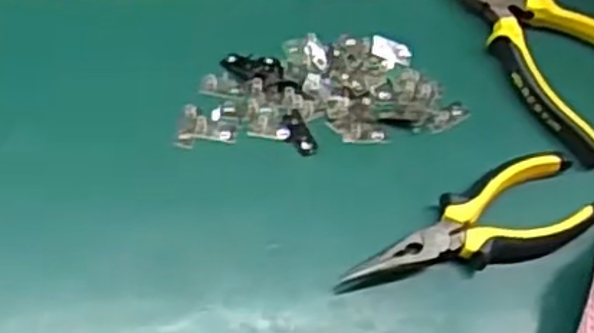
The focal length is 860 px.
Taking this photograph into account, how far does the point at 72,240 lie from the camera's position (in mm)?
483

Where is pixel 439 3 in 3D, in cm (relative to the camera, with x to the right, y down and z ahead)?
(9.4, -10.9, 57.7)

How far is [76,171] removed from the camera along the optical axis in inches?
19.62

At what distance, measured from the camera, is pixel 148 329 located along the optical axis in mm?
469

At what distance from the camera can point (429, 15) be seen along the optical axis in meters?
0.57

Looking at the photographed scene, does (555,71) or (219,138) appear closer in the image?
(219,138)

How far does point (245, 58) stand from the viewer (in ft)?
1.78

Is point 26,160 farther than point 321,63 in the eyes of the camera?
No

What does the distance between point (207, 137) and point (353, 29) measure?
0.12 metres

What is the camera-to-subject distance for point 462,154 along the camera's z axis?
0.54 meters

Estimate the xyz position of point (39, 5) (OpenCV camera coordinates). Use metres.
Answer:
(-0.163, -0.102, 0.527)

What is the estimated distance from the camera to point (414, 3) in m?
0.58

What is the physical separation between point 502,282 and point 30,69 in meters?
0.31

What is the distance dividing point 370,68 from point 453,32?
65 millimetres

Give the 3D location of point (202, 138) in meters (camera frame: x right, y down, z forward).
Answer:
(-0.058, -0.017, 0.522)

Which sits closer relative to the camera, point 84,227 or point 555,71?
point 84,227

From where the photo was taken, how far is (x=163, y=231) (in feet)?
1.63

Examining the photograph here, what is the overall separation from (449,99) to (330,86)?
0.08 m

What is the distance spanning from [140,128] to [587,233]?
0.894ft

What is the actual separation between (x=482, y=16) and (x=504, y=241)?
16.1 centimetres

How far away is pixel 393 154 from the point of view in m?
0.54
